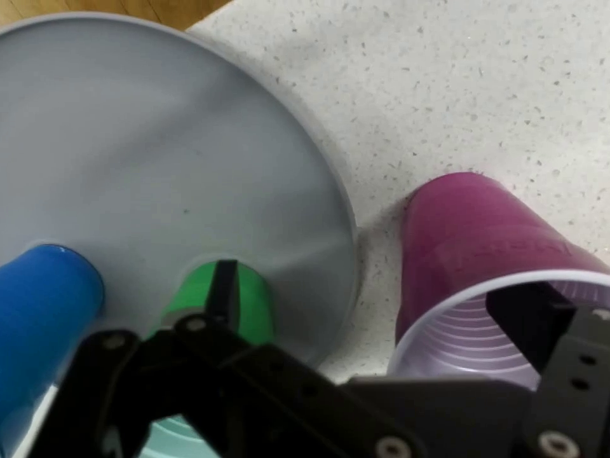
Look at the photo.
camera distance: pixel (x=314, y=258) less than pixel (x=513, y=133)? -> no
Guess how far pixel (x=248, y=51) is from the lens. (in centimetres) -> 22.3
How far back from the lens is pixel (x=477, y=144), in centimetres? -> 23.7
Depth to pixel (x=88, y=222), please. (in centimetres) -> 27.2
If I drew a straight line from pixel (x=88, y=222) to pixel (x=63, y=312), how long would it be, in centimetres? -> 5.5
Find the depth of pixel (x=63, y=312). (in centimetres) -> 24.9
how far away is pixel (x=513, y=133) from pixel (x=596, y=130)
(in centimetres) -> 3.7
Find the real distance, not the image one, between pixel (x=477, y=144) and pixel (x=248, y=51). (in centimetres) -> 12.2
